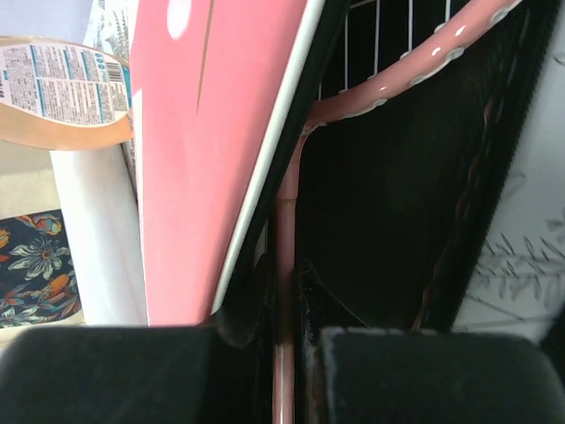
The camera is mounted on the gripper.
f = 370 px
How far from the racket at (x=284, y=227) is pixel (x=382, y=199)? Use cm.
Just about 3.9 centimetres.
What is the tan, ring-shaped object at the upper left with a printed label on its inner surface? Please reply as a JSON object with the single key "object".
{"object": "roll of tape"}
Pixel (x=432, y=394) or the racket at (x=284, y=227), which one's closer?
Pixel (x=432, y=394), I think.
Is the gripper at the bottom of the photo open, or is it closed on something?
The gripper is closed around a slender pink shaft.
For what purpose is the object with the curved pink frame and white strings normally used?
It is normally used to strike a shuttlecock or ball in a sport.
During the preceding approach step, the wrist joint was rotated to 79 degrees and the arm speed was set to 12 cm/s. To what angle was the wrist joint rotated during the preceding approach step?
79 degrees
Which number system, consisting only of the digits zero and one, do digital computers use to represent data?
The binary system
